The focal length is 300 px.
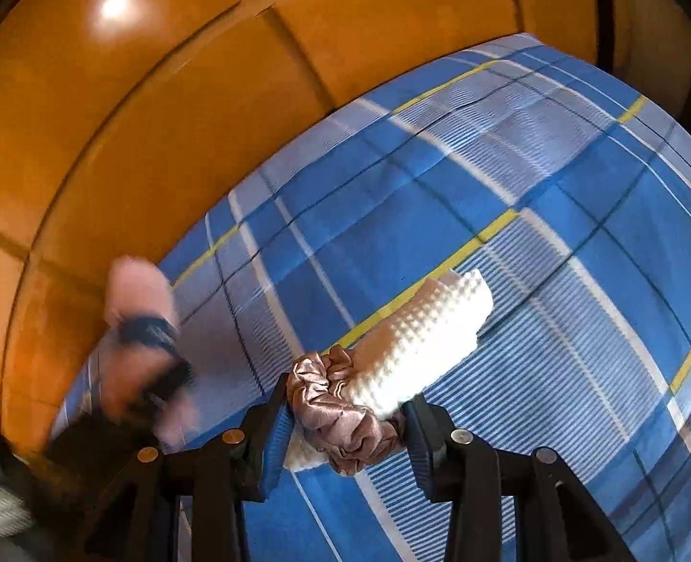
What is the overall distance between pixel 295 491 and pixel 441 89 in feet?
1.193

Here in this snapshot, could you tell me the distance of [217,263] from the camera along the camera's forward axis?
0.258 meters

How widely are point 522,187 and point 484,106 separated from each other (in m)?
0.105

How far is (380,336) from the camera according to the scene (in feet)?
0.335

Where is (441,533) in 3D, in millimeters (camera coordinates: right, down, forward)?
(51, 130, 106)

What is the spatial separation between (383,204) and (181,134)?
224mm

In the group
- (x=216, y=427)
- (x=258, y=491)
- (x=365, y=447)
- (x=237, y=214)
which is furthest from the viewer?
(x=237, y=214)

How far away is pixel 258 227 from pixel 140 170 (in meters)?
0.161

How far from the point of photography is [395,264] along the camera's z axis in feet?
0.607

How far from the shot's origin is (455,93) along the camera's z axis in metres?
0.236

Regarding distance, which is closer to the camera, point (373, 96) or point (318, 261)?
point (318, 261)

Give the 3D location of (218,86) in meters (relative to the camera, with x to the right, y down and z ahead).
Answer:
(-0.126, -0.198, 0.231)

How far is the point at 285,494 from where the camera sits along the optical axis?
0.146m

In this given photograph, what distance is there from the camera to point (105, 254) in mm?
279

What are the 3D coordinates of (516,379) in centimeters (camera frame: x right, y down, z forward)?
(8.9, 5.0, 12.9)

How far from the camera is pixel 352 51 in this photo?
0.861 feet

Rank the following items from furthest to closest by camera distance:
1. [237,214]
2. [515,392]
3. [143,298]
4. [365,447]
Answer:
[237,214] → [143,298] → [515,392] → [365,447]

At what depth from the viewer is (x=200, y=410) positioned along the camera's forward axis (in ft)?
0.649

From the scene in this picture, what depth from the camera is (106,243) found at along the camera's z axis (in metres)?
0.271

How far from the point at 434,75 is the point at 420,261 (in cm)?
24.3

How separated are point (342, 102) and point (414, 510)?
0.386 meters

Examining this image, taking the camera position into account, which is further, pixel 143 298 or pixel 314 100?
pixel 314 100

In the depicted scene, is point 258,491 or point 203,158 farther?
point 203,158
